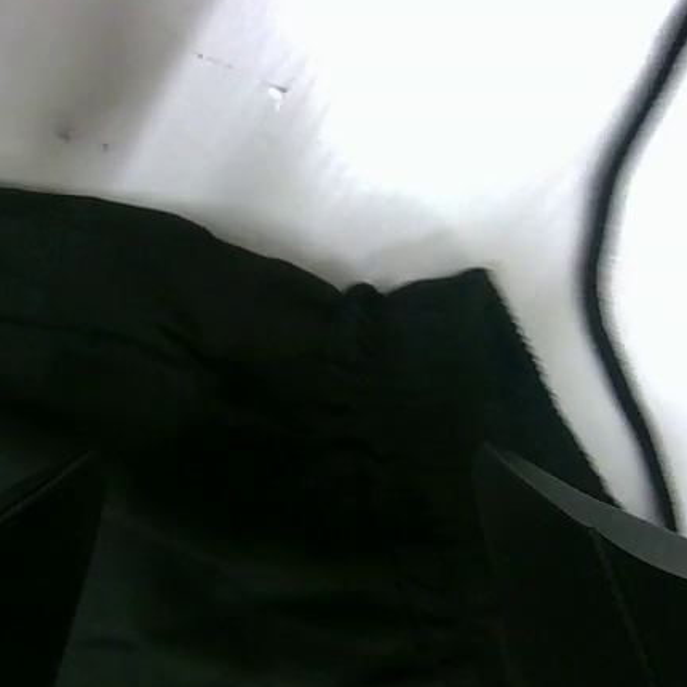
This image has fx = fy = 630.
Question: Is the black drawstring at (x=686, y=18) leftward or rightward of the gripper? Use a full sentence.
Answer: Compared with the jaws, the black drawstring at (x=686, y=18) is off to the right.

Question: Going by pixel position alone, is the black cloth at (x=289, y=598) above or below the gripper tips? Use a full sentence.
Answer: The black cloth at (x=289, y=598) appears below the gripper tips in the frame.

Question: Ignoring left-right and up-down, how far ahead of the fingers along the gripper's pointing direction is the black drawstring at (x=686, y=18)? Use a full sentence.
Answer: Looking down the gripper's axis, the fingertips are behind the black drawstring at (x=686, y=18) by 5.7 cm.

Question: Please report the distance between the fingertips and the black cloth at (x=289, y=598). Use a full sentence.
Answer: The black cloth at (x=289, y=598) is located 6.0 cm from the end effector's fingertips.

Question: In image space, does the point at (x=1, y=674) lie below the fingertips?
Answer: Yes.

